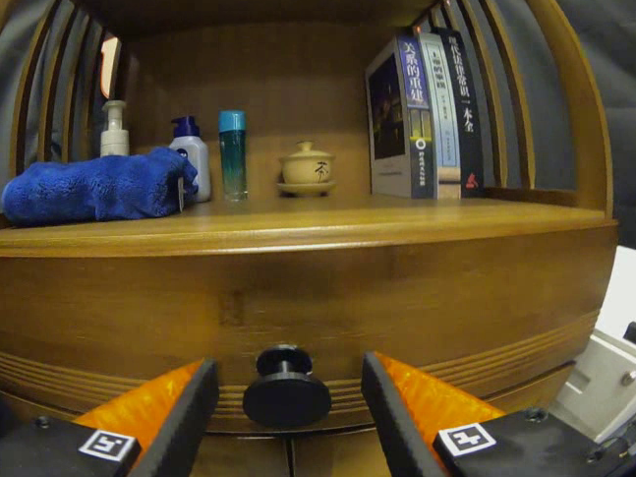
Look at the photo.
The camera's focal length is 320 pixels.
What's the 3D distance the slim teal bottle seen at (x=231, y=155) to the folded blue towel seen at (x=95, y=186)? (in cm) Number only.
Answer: 24.2
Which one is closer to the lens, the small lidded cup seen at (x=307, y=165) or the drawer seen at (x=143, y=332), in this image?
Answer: drawer
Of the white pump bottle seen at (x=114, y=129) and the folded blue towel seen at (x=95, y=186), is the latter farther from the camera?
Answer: No
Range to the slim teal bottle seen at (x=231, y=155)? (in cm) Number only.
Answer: 43.1
